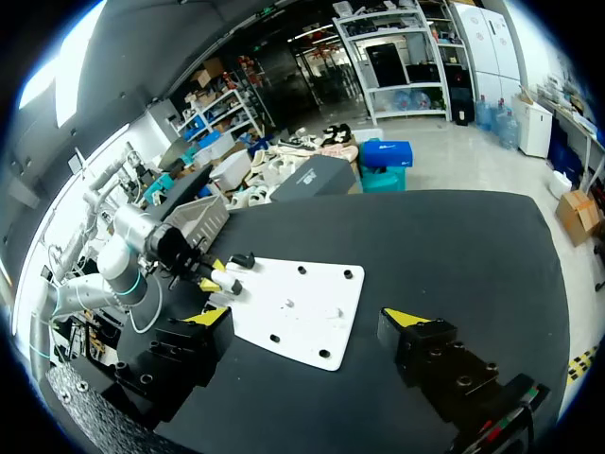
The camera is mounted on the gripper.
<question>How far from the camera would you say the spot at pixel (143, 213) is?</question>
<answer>332 mm</answer>
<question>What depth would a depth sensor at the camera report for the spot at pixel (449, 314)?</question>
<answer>196 mm</answer>
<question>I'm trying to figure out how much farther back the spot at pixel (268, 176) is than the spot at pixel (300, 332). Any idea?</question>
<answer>762 mm</answer>
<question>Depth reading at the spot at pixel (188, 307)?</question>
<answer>397 mm</answer>
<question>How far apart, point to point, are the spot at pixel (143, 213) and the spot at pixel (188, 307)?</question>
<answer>245 mm</answer>
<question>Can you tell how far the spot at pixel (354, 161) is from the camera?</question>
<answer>1008 mm</answer>
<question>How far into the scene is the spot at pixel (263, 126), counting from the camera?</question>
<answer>3227 mm</answer>
